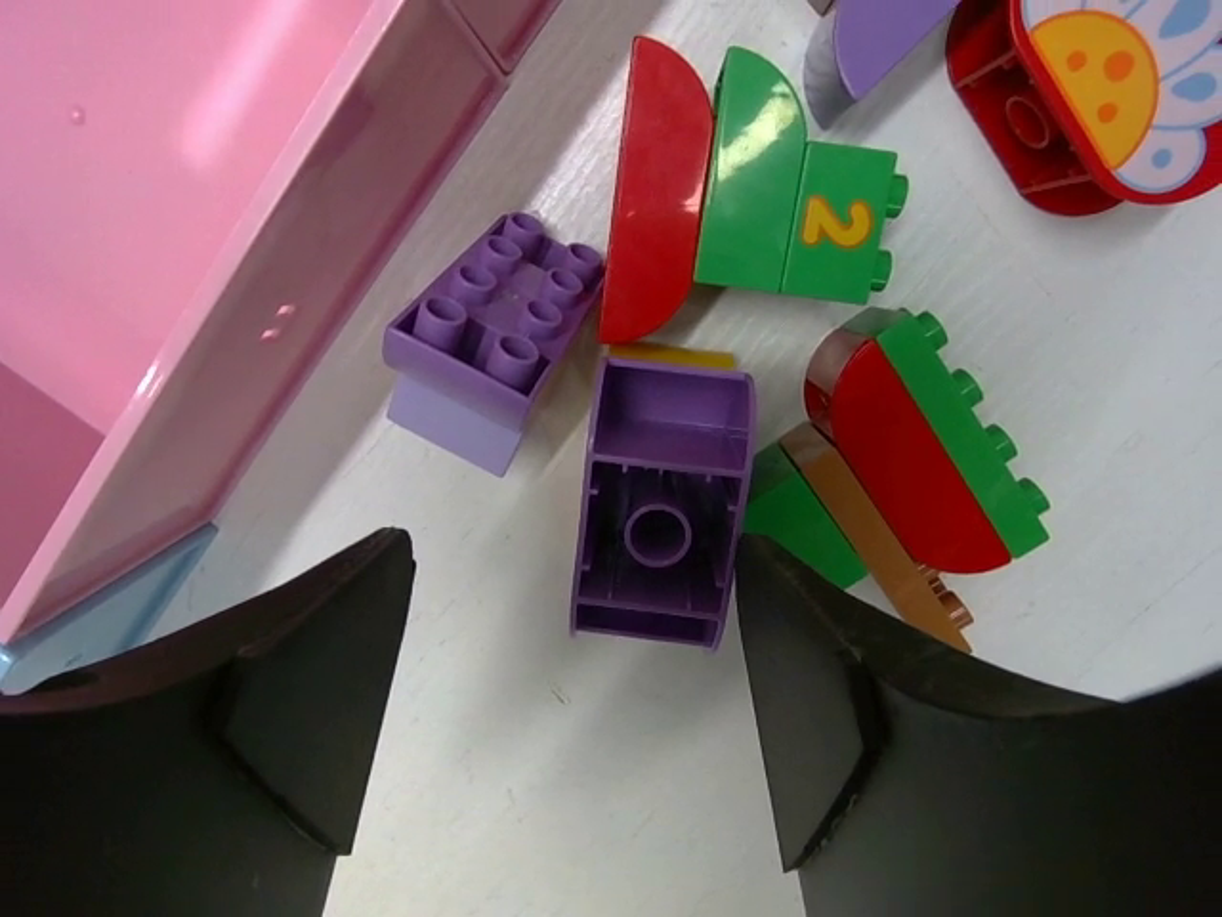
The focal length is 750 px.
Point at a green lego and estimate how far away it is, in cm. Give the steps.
Pixel: (760, 123)
Edges: (741, 288), (767, 62)
Size in the image = √((767 - 741)² + (288 - 62)²) = 227 px
Physical size ≈ 4.5 cm
Distance from the camera = focal length × physical size / size in the image = 750 × 4.5 / 227 = 14.9 cm
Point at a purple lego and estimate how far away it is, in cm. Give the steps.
Pixel: (673, 428)
Edges: (648, 639), (680, 368)
Size in the image = √((680 - 648)² + (639 - 368)²) = 273 px
Physical size ≈ 5.9 cm
Distance from the camera = focal length × physical size / size in the image = 750 × 5.9 / 273 = 16.2 cm
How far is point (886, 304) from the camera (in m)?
0.192
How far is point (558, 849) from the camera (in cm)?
24.1
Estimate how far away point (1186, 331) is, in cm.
18.9
